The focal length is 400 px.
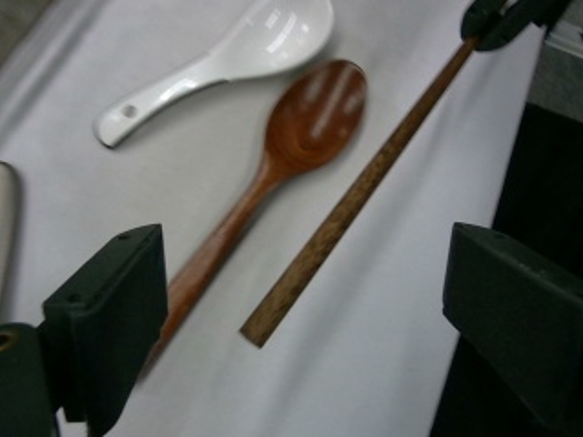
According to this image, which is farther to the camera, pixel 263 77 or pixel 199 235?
pixel 263 77

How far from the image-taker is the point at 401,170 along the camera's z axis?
0.208 metres

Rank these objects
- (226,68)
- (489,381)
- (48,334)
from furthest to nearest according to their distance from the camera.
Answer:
(489,381) > (226,68) > (48,334)

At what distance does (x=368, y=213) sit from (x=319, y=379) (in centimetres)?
8.2

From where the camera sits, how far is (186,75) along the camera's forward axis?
0.192 metres

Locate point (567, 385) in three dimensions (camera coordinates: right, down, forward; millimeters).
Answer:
(46, 28, 67)

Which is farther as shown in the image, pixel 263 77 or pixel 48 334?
pixel 263 77

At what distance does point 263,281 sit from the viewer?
184mm

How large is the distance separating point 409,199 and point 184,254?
11.5 centimetres

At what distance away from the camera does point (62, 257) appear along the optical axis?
17.4 cm

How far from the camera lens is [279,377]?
0.173 metres

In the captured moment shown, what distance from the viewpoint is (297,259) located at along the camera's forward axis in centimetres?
11.9

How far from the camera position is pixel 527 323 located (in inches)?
2.98

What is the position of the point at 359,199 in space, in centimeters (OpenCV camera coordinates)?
(2.2, -0.6, 13.0)

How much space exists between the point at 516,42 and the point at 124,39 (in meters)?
0.227

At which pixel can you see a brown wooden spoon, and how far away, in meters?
(290, 155), 0.188 meters

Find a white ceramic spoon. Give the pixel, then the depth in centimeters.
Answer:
[226, 59], 19.8 centimeters

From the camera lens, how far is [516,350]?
0.079 m

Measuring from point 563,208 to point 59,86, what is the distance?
0.307m
